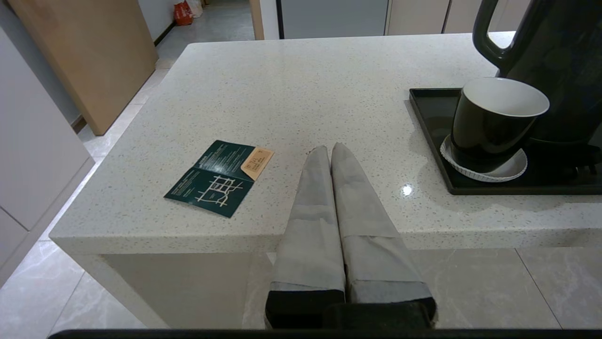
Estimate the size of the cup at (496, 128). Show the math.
Physical span ≈ 11.9 cm
Edge pixels: (483, 172), (511, 79)
Span in pixels = sqrt((511 - 483)^2 + (172 - 79)^2) = 97 px
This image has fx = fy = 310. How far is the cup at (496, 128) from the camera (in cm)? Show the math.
Distance = focal length * physical span / span in pixels = 310 * 11.9 / 97 = 38.0 cm
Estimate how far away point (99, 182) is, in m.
0.42
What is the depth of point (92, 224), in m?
0.37
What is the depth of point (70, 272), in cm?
126.0
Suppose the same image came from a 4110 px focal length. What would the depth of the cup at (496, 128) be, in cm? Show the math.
Distance = focal length * physical span / span in pixels = 4110 * 11.9 / 97 = 504.2 cm
